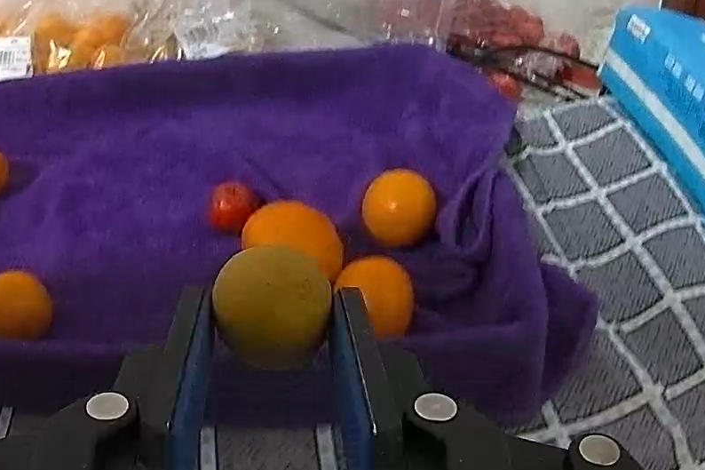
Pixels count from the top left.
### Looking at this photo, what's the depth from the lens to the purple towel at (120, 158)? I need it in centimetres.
Around 30.8 centimetres.

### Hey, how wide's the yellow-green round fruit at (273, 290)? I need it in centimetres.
Around 2.4 centimetres.

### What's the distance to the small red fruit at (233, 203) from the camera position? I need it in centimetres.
Around 24.8 centimetres.

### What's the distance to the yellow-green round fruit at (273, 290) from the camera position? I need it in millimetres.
Around 111 millimetres.

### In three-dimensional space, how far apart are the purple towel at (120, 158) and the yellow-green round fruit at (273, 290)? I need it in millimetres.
Around 217 millimetres.

